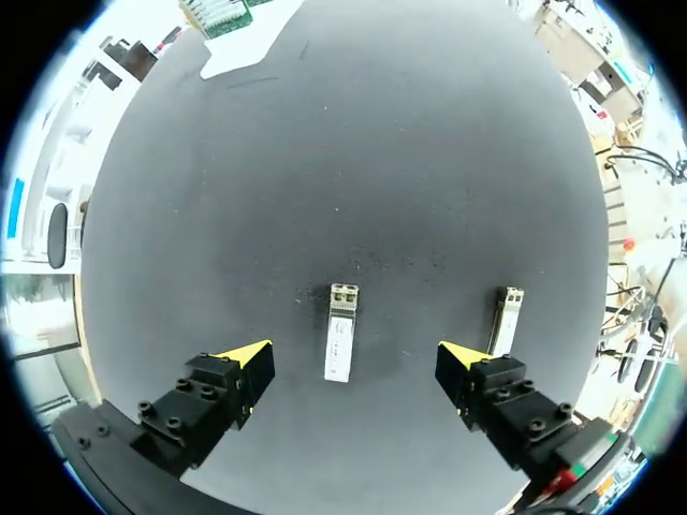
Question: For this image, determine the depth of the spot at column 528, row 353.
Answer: 0.111 meters

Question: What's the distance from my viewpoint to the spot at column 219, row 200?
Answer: 0.129 meters

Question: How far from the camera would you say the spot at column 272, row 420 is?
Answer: 0.117 meters

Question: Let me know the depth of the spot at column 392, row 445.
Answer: 0.113 meters

